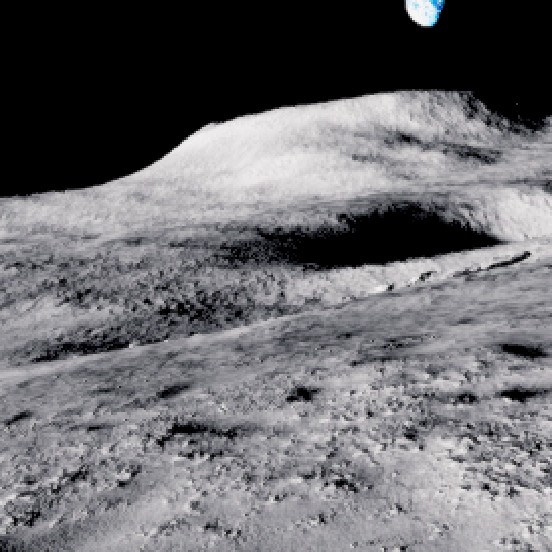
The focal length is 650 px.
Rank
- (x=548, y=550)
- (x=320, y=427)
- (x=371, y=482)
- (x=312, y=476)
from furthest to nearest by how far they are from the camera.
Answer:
(x=320, y=427)
(x=312, y=476)
(x=371, y=482)
(x=548, y=550)

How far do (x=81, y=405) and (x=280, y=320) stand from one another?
961 cm

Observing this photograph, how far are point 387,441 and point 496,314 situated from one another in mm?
6120

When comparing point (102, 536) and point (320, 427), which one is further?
point (320, 427)

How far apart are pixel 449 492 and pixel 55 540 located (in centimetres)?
206

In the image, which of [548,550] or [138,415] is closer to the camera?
[548,550]

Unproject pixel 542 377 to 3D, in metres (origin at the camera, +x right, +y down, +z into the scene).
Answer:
(1.86, 0.71, 4.21)

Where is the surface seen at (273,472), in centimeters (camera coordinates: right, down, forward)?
(0, 117, 381)

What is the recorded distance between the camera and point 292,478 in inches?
142

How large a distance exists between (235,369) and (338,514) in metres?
5.85

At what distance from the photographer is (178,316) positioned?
202ft

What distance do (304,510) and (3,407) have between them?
25.2ft

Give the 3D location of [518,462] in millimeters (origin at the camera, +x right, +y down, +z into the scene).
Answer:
(1177, 911, 2917)

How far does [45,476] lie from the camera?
495 cm

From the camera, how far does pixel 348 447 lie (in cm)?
393

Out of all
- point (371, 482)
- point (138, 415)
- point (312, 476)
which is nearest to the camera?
point (371, 482)

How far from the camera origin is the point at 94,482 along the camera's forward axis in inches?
177

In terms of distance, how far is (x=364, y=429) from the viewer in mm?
4219

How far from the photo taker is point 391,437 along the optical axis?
3.88 meters

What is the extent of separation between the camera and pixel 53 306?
76540 mm

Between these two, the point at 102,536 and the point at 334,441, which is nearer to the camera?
the point at 102,536

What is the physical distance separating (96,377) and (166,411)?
5.52 metres

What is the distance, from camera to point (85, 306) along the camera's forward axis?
73.5 m
